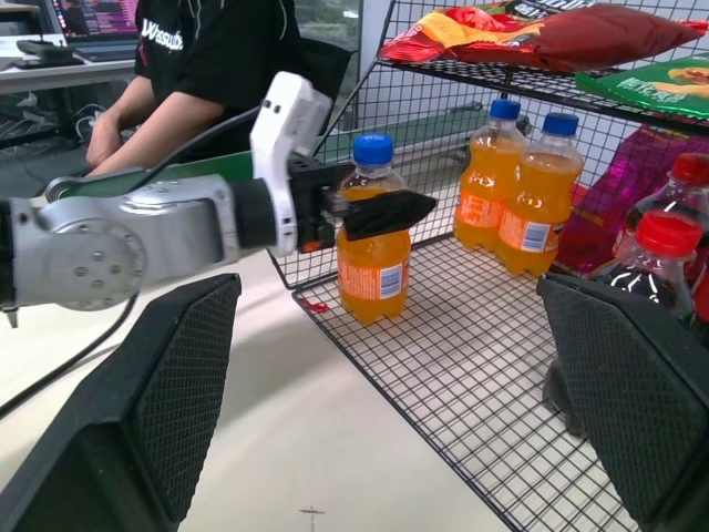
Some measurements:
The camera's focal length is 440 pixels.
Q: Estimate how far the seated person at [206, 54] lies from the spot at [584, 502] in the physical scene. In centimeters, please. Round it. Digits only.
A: 85
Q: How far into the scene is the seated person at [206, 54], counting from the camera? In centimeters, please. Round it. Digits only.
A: 79
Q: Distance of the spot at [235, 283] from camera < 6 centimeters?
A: nope
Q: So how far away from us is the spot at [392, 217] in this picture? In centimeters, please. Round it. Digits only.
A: 32
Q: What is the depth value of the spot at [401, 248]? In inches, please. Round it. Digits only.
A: 14
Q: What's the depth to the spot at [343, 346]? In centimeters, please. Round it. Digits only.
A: 37
